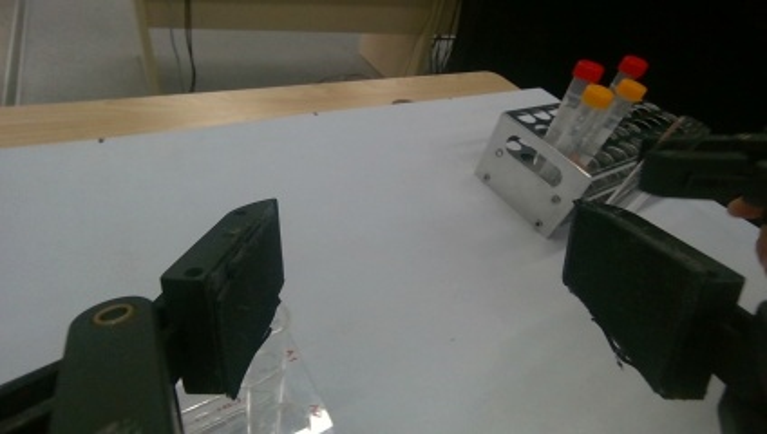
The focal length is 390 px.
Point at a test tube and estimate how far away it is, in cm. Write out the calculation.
Pixel: (630, 89)
Opposite edges: (577, 155), (638, 81)
Size in pixels = √((638 - 577)² + (155 - 81)²) = 96 px
Physical size ≈ 7.6 cm
Distance from the camera = focal length × physical size / size in pixels = 390 × 7.6 / 96 = 30.9 cm
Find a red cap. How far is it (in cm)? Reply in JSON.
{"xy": [587, 71], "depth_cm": 31.9}
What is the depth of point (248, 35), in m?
2.22
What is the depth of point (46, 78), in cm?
153.7
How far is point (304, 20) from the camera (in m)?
1.50
